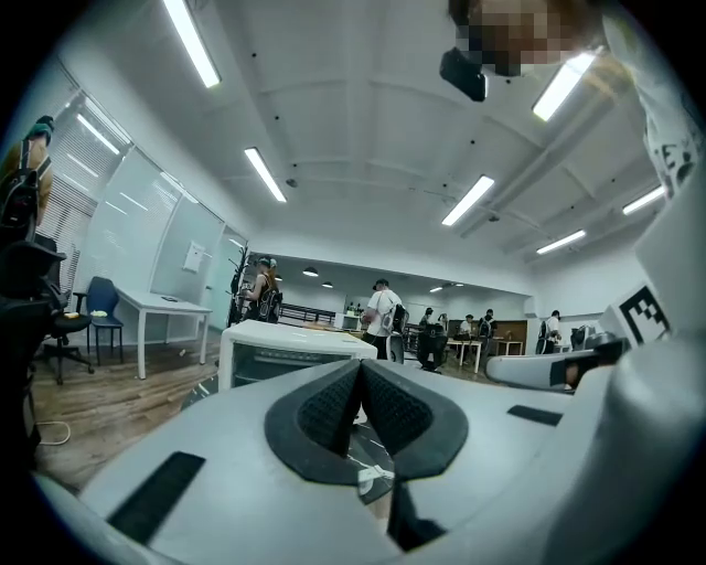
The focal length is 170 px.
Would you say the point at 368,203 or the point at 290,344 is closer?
the point at 290,344

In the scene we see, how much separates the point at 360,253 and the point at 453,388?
12.097ft

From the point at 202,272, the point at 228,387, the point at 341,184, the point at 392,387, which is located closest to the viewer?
the point at 392,387

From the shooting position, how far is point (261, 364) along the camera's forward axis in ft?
1.73

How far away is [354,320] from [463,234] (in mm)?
3383

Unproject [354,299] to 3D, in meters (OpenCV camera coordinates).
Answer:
(-0.049, 0.558, 4.531)

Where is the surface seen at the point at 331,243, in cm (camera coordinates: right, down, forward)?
(-57.0, -82.3, 372.3)

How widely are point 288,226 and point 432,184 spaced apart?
3.35m

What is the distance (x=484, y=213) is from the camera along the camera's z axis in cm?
296.6

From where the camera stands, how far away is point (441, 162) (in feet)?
7.72

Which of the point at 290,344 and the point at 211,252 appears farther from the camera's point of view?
the point at 211,252

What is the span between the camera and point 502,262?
3689 mm

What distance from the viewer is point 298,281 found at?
4578 millimetres

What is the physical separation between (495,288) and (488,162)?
3024mm

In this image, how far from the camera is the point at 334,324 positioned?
9.001 feet

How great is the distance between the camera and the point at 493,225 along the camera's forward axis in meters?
3.26

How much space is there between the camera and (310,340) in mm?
418
